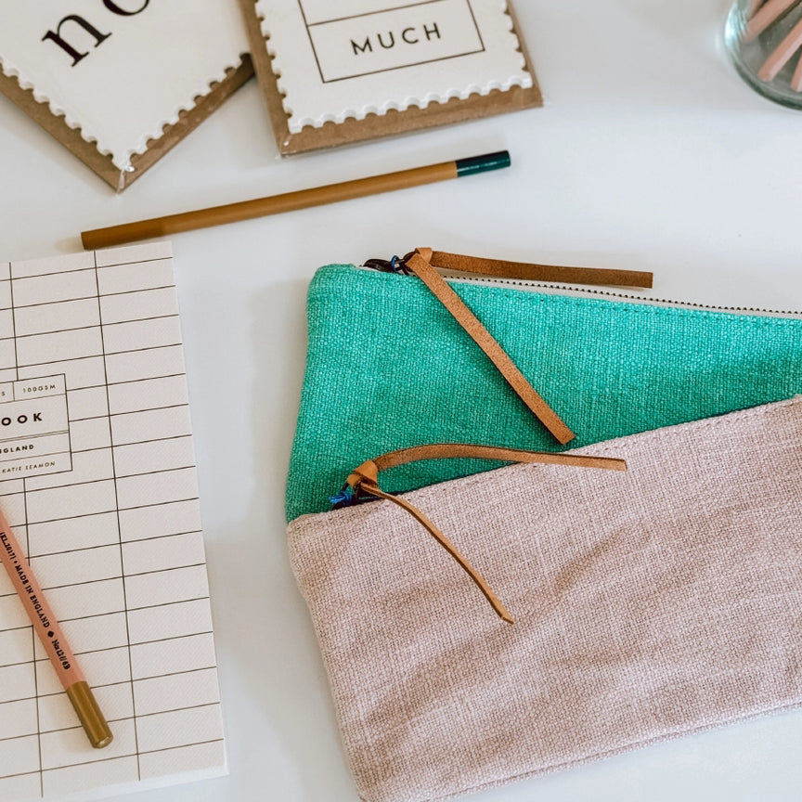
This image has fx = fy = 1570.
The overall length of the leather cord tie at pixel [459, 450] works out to 10.3 cm.
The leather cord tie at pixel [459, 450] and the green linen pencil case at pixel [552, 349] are 6.1 cm apart.
